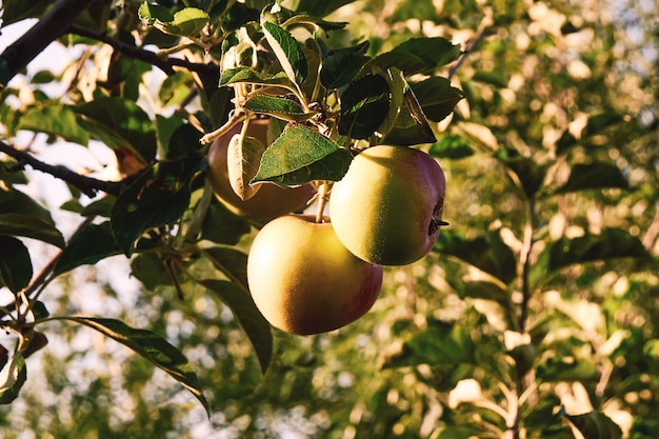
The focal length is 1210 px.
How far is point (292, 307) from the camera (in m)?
0.62
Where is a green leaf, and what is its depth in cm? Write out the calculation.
Location: (148, 351)
Edge pixels: (60, 317), (210, 407)
Size in the image = √((210 - 60)² + (407 - 317)²) = 175 px
True size ≈ 10.5 cm
Distance = focal length × true size / size in the image = 1210 × 10.5 / 175 = 72.6 cm
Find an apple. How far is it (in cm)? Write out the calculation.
Location: (308, 277)
Edge pixels: (252, 246), (370, 308)
Size in the image = √((370 - 252)² + (308 - 246)²) = 133 px
True size ≈ 6.8 cm
Distance = focal length × true size / size in the image = 1210 × 6.8 / 133 = 61.9 cm
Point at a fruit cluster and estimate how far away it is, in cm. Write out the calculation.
Location: (337, 242)
Edge pixels: (248, 272), (444, 187)
Size in the image = √((444 - 248)² + (272 - 187)²) = 214 px
True size ≈ 10.8 cm
Distance = focal length × true size / size in the image = 1210 × 10.8 / 214 = 61.1 cm
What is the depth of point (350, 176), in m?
0.58
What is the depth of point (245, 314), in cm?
79.2
